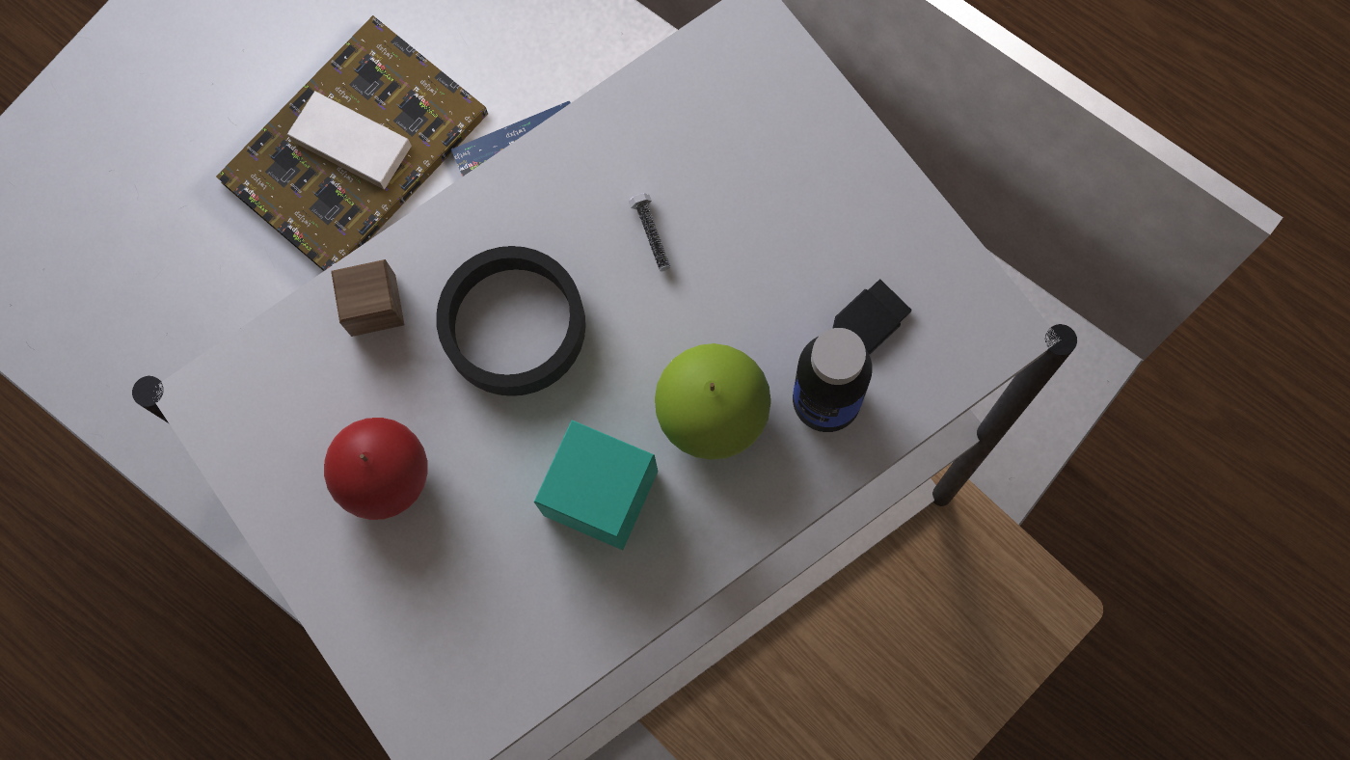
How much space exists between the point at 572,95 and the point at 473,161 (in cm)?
12.7

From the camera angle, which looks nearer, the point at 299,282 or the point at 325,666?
the point at 299,282

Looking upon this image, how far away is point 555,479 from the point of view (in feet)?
3.076

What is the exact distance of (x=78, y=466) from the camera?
2364 millimetres

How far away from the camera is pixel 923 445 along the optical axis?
1.278 meters

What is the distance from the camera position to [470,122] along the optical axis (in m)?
1.658

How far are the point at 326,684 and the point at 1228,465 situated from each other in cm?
133.9

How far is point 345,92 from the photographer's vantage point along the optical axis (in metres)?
1.670

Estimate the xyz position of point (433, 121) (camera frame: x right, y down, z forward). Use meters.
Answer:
(-0.252, -0.270, 1.659)

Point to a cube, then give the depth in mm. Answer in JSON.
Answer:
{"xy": [597, 484], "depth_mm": 936}

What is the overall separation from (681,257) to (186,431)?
13.12 inches

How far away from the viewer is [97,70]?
1.705 metres

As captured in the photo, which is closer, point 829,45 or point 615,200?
point 615,200

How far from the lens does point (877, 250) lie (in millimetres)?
1022

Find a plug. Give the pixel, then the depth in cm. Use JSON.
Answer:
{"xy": [873, 315], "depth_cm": 100.3}

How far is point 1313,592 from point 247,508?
174.3 cm

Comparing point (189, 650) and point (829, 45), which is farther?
point (189, 650)

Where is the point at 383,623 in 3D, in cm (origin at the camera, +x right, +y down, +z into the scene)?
(-17.9, 14.9, 97.4)

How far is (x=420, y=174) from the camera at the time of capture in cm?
164.5
